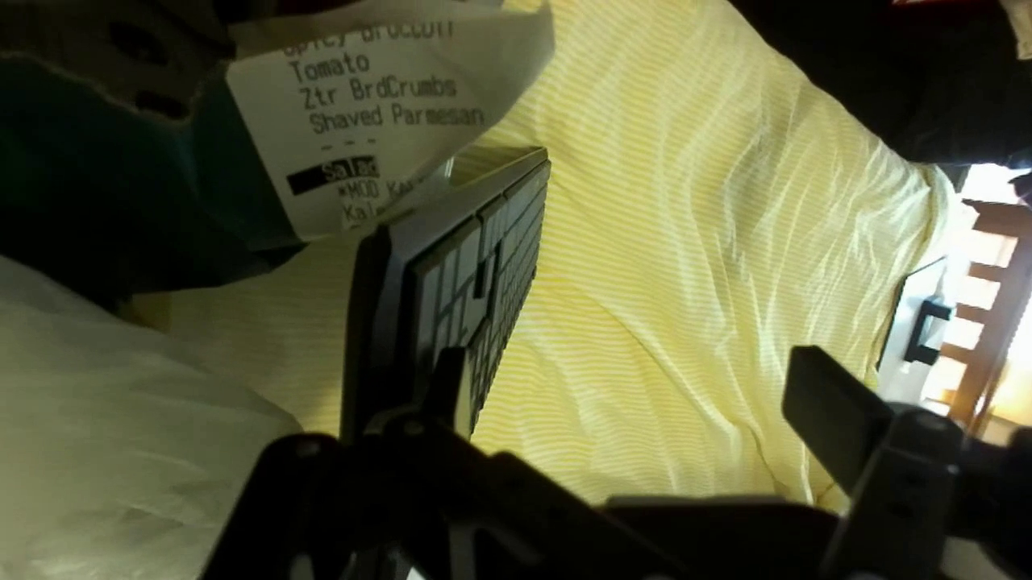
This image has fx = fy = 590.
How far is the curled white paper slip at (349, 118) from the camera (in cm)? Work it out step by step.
True size ≈ 6.4 cm
Endpoints: (251, 136), (527, 86)
Apparent size = √((527 - 251)² + (136 - 86)²) = 280 px
Distance from the camera = focal length × true size / apparent size = 590 × 6.4 / 280 = 13.5 cm
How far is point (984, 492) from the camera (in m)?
0.112
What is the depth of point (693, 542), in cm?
8.7
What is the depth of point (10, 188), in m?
0.139
